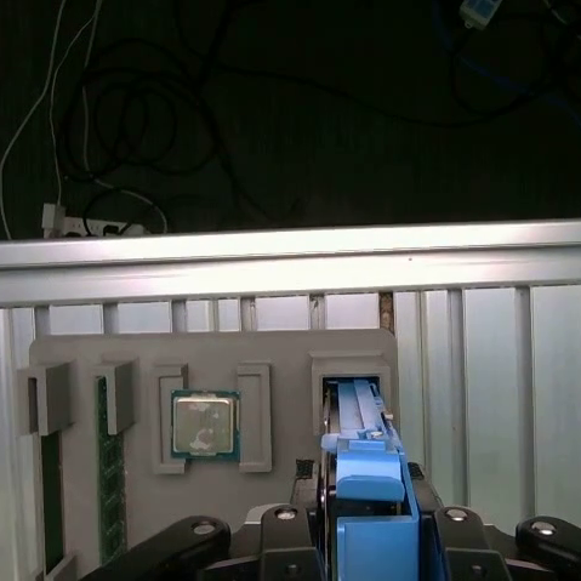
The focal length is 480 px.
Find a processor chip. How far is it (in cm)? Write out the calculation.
Pixel: (204, 416)
Opposite edges: (172, 424), (237, 424)
Apparent span = 237 - 172 = 65 px
True span: about 3.5 cm
Distance from the camera = focal length * true span / apparent span = 480 * 3.5 / 65 = 25.8 cm
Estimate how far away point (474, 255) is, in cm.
28.2
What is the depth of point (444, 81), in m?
1.107
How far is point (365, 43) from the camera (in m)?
1.098
